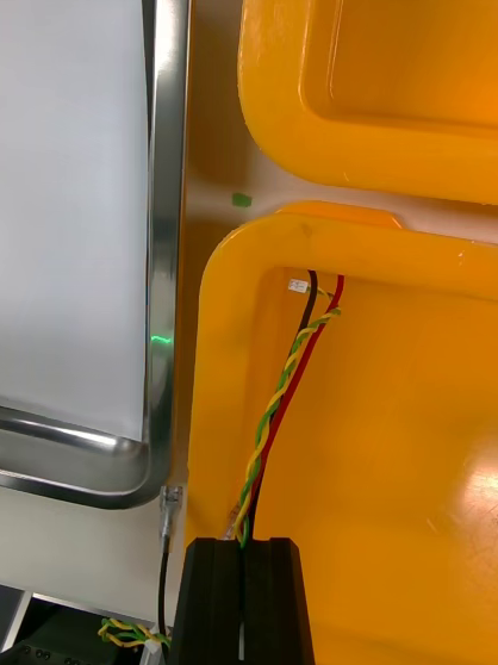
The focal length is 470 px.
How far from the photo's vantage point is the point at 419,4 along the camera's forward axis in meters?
0.153

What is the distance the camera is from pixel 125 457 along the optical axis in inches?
9.45

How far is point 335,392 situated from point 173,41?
0.152 meters

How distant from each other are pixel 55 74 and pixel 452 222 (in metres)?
0.165

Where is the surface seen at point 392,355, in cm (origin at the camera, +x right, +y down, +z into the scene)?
(6.2, 1.0, 20.4)

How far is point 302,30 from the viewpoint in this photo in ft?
0.351

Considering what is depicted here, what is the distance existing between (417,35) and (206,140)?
3.26 inches

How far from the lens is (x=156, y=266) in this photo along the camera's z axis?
0.582 feet

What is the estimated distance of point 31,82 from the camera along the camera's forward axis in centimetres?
18.3

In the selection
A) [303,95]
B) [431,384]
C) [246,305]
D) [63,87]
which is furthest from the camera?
[431,384]

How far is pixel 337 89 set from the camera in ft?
0.547

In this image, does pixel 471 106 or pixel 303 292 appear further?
pixel 303 292

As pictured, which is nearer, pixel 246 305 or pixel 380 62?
pixel 246 305

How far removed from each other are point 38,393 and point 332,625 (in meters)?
0.215

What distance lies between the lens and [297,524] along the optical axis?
0.252 meters

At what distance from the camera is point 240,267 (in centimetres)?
13.2

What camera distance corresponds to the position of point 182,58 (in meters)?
0.146

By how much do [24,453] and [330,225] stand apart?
0.204 meters

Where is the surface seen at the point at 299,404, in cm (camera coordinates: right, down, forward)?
(2.4, 3.4, 22.2)

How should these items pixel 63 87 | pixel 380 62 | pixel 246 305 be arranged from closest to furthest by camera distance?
pixel 246 305 < pixel 380 62 < pixel 63 87

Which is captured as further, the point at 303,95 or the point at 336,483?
the point at 336,483

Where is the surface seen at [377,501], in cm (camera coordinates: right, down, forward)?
(6.4, 8.4, 23.6)

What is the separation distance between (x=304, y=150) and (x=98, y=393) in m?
0.172
